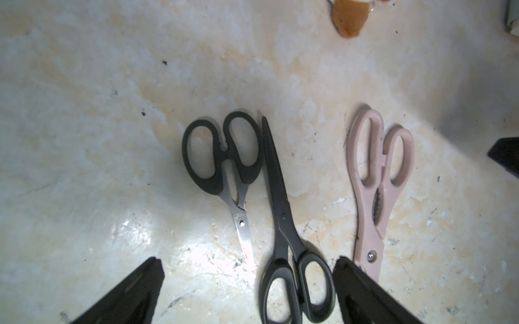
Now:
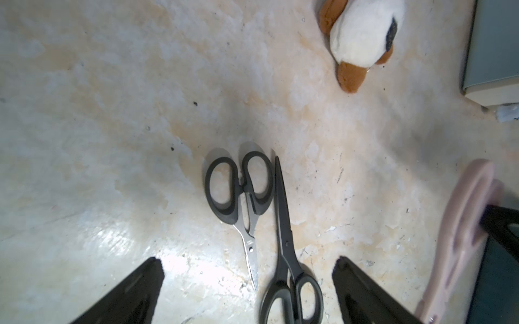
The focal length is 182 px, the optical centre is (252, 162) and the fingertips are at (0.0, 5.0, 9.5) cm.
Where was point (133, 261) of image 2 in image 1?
[112, 236]
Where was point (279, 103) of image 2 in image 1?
[263, 57]
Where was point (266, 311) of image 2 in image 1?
[264, 292]
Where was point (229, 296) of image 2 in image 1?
[222, 275]
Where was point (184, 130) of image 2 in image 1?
[154, 92]
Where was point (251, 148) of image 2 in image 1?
[233, 110]
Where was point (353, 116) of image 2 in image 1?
[358, 67]
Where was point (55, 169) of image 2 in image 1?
[23, 139]
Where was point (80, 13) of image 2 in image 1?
out of view
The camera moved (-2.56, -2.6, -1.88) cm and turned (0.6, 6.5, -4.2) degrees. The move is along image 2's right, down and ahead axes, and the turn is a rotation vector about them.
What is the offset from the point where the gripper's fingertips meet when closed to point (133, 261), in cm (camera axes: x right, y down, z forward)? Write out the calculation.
Match in image 1: (112, 236)
Lens distortion: small
With the camera's turn undone = (112, 236) rotated by (-0.6, -6.5, 4.2) degrees = (69, 234)
Disparity in x = 69 - 133 = -64 px
Pixels from centre = 69 - 252 = -183 px
Depth = (focal length * move right - pixels from centre * move ahead) / disparity = (182 * (-2.56) - (-183) * (-1.88)) / (-64) = (-465.92 - 344.04) / (-64) = -809.96 / (-64) = 12.7 cm
Right of the camera ~ -8.3 cm
Down from the camera ~ 6.5 cm
Offset = (right, down, depth) - fingertips = (-8.3, 6.5, 12.7) - (0.0, 5.0, 9.5) = (-8.3, 1.5, 3.2) cm
If I closed now, would that point be between the fingertips? no
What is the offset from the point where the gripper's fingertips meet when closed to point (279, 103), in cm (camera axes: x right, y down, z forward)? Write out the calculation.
Match in image 1: (263, 57)
Lens distortion: small
With the camera's turn undone = (263, 57) rotated by (-0.6, -6.5, 4.2) degrees = (250, 60)
Disparity in y = 60 - 103 = -43 px
Pixels from centre = 60 - 162 = -102 px
Depth = (focal length * move down - pixels from centre * move ahead) / disparity = (182 * (-2.6) - (-102) * (-1.88)) / (-43) = (-473.2 - 191.76) / (-43) = -664.96 / (-43) = 15.5 cm
Right of the camera ~ 2.3 cm
Down from the camera ~ -4.7 cm
Offset = (right, down, depth) - fingertips = (2.3, -4.7, 15.5) - (0.0, 5.0, 9.5) = (2.3, -9.7, 6.0) cm
If I closed now, would that point be between the fingertips? no
